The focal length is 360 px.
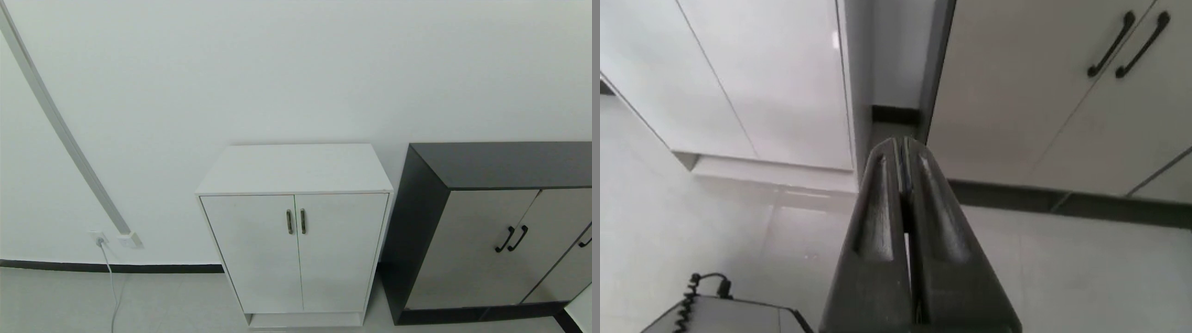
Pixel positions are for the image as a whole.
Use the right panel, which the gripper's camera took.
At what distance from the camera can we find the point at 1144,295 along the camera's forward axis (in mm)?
1090

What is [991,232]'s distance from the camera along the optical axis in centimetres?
111.6

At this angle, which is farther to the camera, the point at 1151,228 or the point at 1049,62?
the point at 1151,228

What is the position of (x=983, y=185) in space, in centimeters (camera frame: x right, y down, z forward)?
(27.5, 6.2, 117.2)

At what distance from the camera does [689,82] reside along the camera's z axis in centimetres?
84.8

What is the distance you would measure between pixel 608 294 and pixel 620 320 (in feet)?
0.269

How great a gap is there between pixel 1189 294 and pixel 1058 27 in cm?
97.1

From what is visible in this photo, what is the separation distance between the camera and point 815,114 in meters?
0.916

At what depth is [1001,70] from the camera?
28.07 inches

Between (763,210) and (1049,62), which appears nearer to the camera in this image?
(1049,62)

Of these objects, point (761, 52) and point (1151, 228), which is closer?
point (761, 52)

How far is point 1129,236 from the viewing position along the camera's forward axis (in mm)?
1154

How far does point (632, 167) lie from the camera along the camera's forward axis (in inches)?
42.94

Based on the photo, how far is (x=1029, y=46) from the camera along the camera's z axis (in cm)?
66.1

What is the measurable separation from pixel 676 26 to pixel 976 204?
914 mm

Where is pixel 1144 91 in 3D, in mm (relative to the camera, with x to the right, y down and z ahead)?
(494, -149, 751)

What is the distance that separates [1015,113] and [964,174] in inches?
12.94
